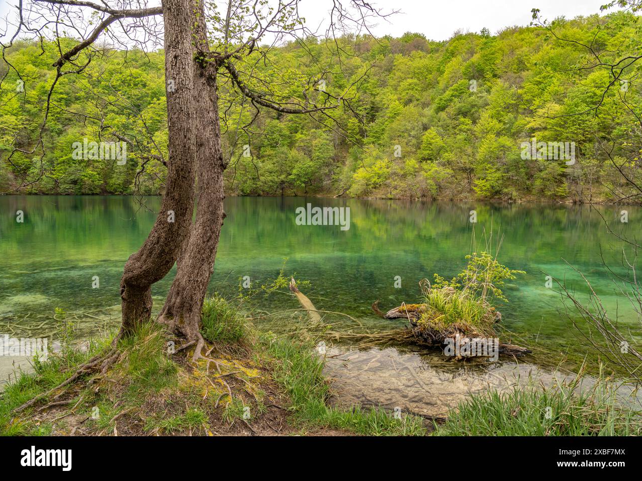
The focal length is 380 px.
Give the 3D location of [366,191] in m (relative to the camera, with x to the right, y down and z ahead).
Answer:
(8.46, -9.05, 71.08)

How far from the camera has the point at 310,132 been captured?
77.3m

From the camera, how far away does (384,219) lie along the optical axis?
36439 millimetres

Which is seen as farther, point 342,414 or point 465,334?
point 465,334

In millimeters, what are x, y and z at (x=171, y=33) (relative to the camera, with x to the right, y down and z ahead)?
(-1650, -2283, 4227)

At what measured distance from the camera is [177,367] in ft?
14.9

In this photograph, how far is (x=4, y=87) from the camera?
5.92 metres

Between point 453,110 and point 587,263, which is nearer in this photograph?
point 587,263

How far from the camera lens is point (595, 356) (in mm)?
7618

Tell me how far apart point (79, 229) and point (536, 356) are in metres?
28.9

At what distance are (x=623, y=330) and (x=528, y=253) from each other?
39.4 ft

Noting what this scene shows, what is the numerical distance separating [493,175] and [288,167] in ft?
122

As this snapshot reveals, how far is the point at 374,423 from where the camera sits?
439 cm

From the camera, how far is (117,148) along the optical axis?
6.88 metres

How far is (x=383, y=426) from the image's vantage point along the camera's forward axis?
4508mm

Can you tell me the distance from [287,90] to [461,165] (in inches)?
2414

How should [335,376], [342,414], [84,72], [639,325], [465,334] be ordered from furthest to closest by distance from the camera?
[639,325] → [465,334] → [335,376] → [84,72] → [342,414]

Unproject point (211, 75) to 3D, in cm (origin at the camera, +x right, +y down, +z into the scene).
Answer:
(-152, -229, 532)

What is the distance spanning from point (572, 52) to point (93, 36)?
87.2 meters

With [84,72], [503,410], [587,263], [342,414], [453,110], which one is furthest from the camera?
[453,110]

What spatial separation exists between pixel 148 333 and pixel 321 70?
4.08 m

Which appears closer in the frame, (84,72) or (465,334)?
(84,72)

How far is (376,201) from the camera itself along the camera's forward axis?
64.3 meters
